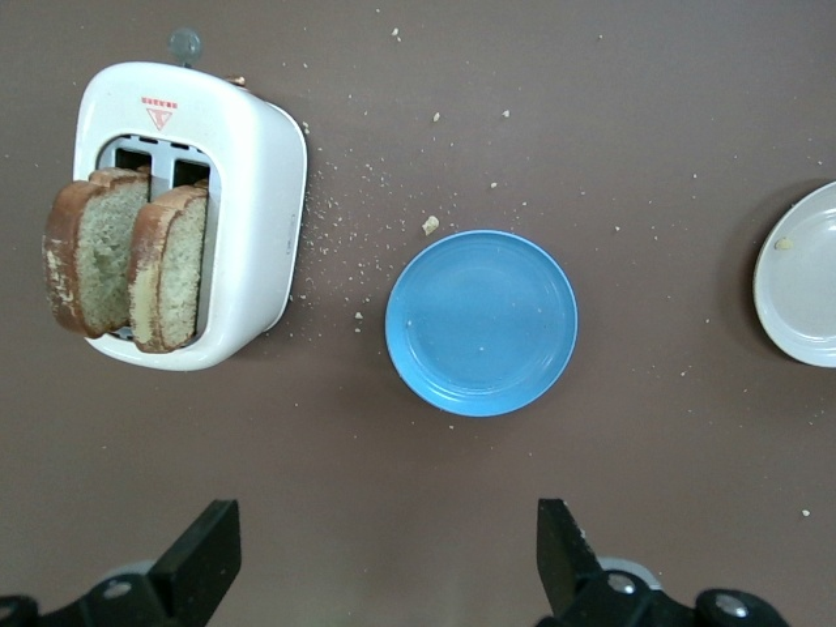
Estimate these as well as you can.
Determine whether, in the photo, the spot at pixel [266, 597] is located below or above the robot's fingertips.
below
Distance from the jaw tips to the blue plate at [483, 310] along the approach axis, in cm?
37.6 cm
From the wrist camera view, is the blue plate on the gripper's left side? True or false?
false
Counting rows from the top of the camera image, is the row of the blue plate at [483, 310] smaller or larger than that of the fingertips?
smaller
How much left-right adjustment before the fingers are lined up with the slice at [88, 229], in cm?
left by 19.3 cm
